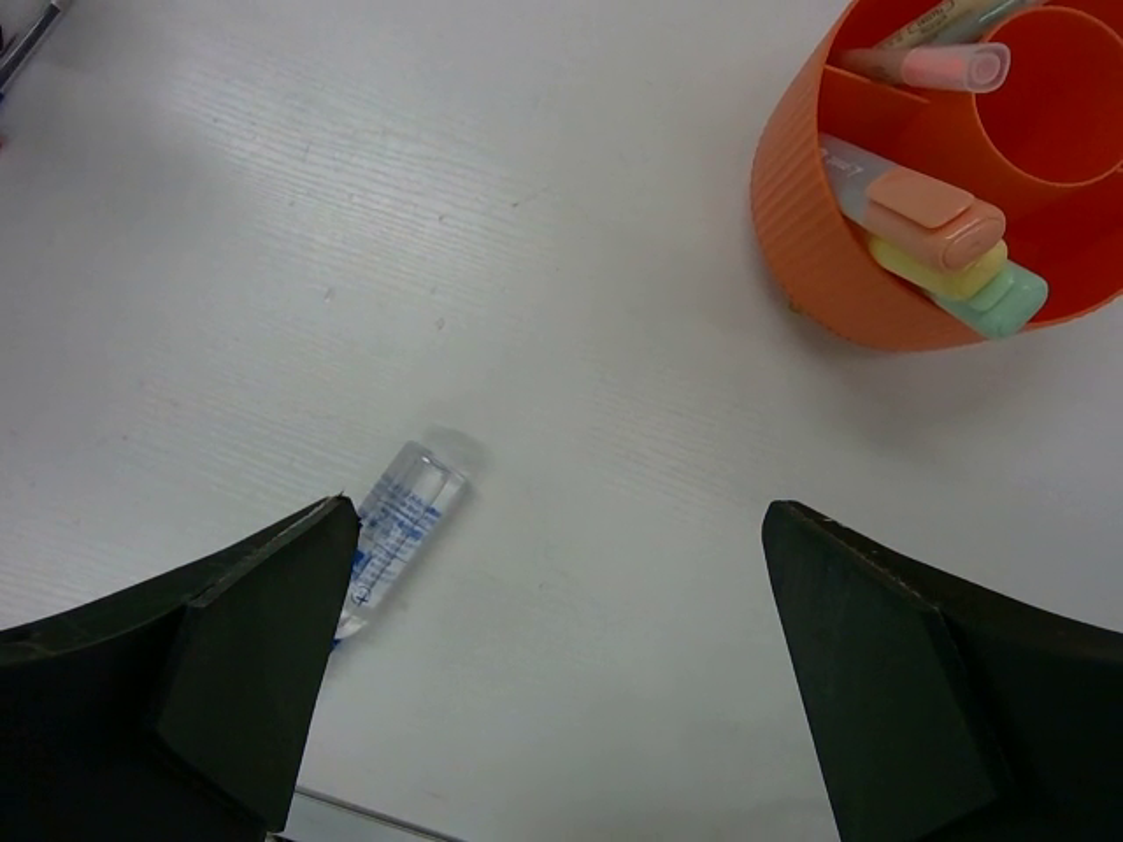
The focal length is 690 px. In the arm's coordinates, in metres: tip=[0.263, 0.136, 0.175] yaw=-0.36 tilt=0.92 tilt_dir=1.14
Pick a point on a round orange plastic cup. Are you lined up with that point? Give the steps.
Round orange plastic cup: at (1036, 148)
Where the gripper would land, going straight down: (531, 486)
Error right in the image: about 0.194 m
Error up in the image: about 0.131 m
Image right, in the arm's axes = (cos(yaw), sin(yaw)) = (cos(-0.36), sin(-0.36)) = (0.936, -0.352)
Image up, in the arm's axes = (-sin(yaw), cos(yaw)) = (0.352, 0.936)
Move = error right * image right + error up * image up = 0.194 * (0.936, -0.352) + 0.131 * (0.352, 0.936) = (0.228, 0.054) m
Target = tip + move = (0.263, 0.136) + (0.228, 0.054) = (0.491, 0.190) m
Distance to move = sqrt(0.228^2 + 0.054^2) = 0.234 m
Lined up (within 0.02 m)? 0.234 >= 0.02, so no
